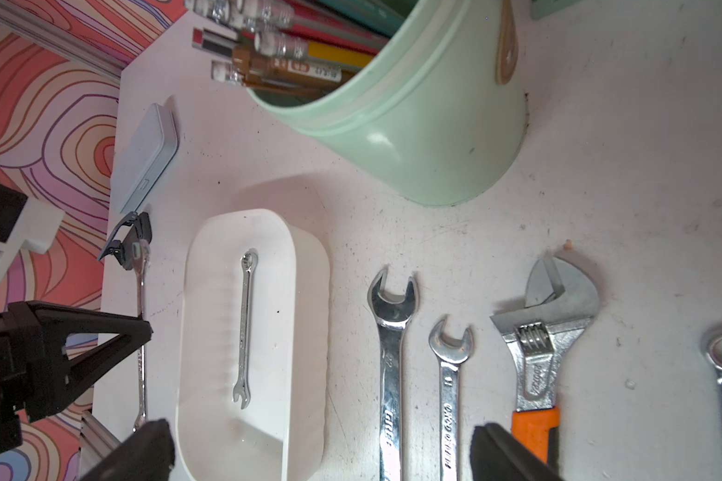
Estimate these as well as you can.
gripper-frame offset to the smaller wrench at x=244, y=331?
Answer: left 10.0 centimeters; down 14.0 centimeters; forward 23.0 centimeters
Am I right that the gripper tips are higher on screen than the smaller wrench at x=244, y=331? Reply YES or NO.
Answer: NO
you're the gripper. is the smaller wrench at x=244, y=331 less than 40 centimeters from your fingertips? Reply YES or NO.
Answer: YES
